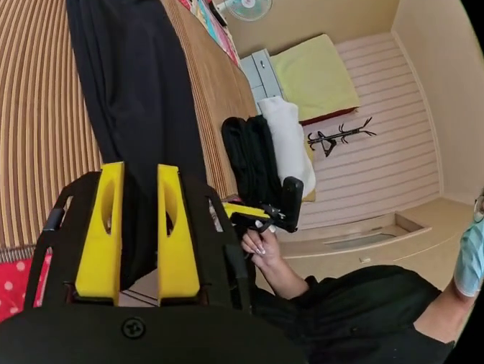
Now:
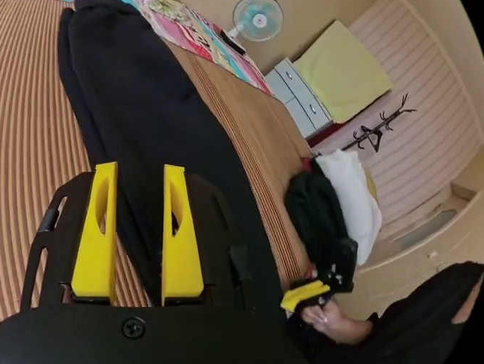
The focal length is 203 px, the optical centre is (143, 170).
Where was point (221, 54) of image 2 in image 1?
[201, 13]
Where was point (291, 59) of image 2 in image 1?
[270, 52]
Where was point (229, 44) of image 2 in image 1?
[213, 13]
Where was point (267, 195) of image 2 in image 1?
[207, 119]
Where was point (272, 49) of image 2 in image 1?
[253, 35]
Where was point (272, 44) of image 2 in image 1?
[254, 28]
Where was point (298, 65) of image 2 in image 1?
[275, 59]
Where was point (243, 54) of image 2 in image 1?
[224, 26]
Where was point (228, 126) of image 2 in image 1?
[186, 54]
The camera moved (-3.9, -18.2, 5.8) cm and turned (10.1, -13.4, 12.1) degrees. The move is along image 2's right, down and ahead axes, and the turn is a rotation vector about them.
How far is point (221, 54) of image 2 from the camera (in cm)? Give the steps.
Same point in image 1: (201, 13)
Lens distortion: too large to triangulate
Estimated depth ≈ 96.5 cm
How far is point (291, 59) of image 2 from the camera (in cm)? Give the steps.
Same point in image 1: (270, 52)
Lens distortion: too large to triangulate
Estimated depth ≈ 182.8 cm
